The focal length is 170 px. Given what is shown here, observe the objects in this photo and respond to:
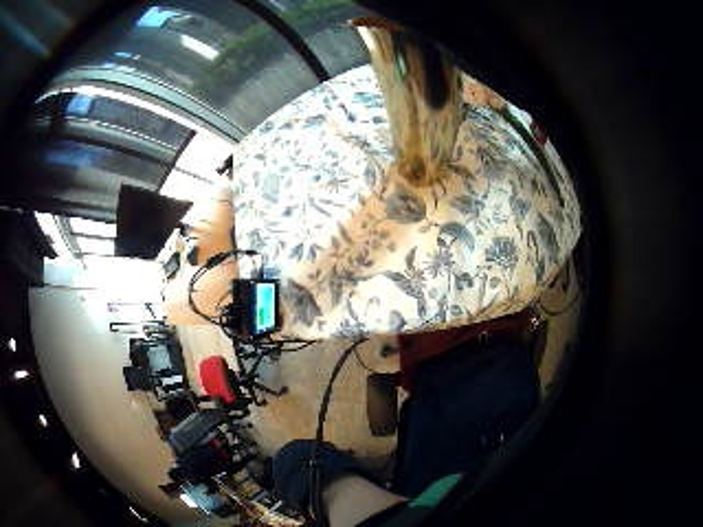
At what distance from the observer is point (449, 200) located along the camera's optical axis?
0.252 meters

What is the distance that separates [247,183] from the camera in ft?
1.868

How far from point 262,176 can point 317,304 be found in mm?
454

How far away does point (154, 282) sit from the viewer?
2916 mm

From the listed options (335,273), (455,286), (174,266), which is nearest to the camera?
(455,286)

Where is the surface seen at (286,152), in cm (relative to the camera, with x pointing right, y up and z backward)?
(-4.7, 38.0, -49.0)

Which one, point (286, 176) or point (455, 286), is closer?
point (455, 286)

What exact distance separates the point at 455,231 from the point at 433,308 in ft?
0.502

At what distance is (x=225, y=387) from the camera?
1121mm

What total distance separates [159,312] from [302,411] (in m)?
3.437

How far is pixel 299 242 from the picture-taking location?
436 mm

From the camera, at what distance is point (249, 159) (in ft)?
1.916

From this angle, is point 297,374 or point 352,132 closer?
point 352,132

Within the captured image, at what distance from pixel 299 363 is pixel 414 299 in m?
1.508

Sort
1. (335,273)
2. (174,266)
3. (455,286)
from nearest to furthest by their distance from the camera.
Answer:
(455,286) → (335,273) → (174,266)

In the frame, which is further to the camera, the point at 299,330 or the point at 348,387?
the point at 348,387

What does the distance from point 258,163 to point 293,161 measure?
0.537ft

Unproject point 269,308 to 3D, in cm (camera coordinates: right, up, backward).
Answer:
(-7.9, -9.9, -41.4)

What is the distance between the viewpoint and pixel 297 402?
1.484 metres

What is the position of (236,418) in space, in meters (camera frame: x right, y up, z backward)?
(-0.565, -1.307, -1.104)

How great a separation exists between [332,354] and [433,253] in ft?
4.406

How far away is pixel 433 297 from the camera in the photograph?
26.5 cm

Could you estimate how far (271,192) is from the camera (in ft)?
1.653
